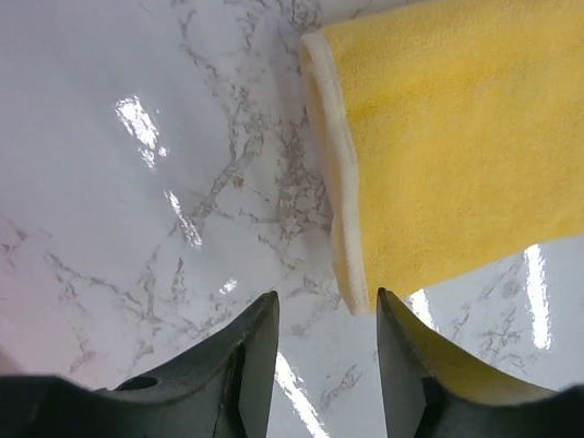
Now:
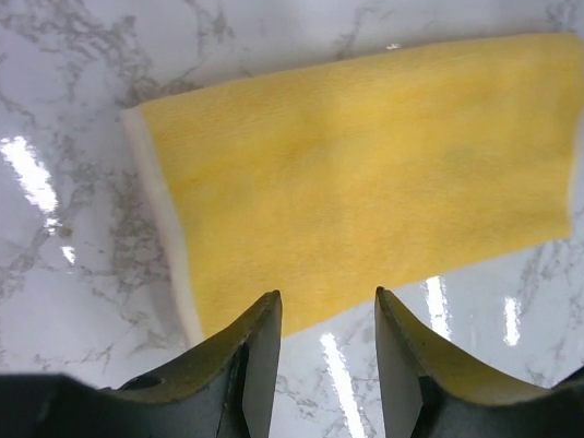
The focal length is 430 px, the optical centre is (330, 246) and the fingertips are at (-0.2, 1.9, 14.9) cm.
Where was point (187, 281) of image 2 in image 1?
[356, 218]
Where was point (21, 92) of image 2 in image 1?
[206, 47]
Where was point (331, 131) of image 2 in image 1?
[510, 57]
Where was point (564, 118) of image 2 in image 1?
out of view
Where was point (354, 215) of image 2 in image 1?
[517, 157]
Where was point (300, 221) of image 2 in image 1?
[465, 160]
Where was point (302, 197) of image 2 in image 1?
[471, 134]
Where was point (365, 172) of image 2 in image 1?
[537, 108]
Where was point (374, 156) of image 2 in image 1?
[548, 93]
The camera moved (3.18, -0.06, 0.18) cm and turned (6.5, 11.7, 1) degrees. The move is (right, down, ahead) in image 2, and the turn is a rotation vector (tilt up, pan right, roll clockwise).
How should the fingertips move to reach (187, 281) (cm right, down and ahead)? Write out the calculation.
In image 1: (356, 218)
Lens distortion: small
With the camera's turn undone = (356, 218) rotated by (-6.5, -11.7, -1) degrees = (268, 267)
Shift in x = 268 - 187 = 81 px
Pixels from centre = 268 - 330 = -62 px
Depth = (focal length · move right - pixels from centre · move ahead) / shift = (430 · 3.18 - (-62) · 0.18) / 81 = (1367.4 - (-11.16)) / 81 = 1378.56 / 81 = 17.0 cm
Right of the camera = (x - centre x) · depth / focal length = (187 - 330) · 17.0 / 430 = -5.7 cm
Down from the camera = (y - centre y) · depth / focal length = (281 - 246) · 17.0 / 430 = 1.4 cm
Offset = (right, down, depth) - fingertips = (-5.7, 1.4, 17.0) - (-0.2, 1.9, 14.9) = (-5.5, -0.5, 2.1) cm
If I closed now, would that point be between the fingertips? no
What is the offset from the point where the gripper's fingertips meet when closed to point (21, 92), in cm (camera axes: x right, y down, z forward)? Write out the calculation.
In image 1: (206, 47)
Lens distortion: small
With the camera's turn undone = (206, 47) rotated by (-6.5, -11.7, -1) degrees = (109, 93)
Shift in x = 109 - 21 = 88 px
Pixels from centre = 109 - 330 = -221 px
Depth = (focal length · move right - pixels from centre · move ahead) / shift = (430 · 3.18 - (-221) · 0.18) / 88 = (1367.4 - (-39.78)) / 88 = 1407.18 / 88 = 16.0 cm
Right of the camera ≈ -11.7 cm
Down from the camera ≈ -5.8 cm
Offset = (right, down, depth) - fingertips = (-11.7, -5.8, 16.0) - (-0.2, 1.9, 14.9) = (-11.5, -7.7, 1.1) cm
If I closed now, would that point be between the fingertips? no
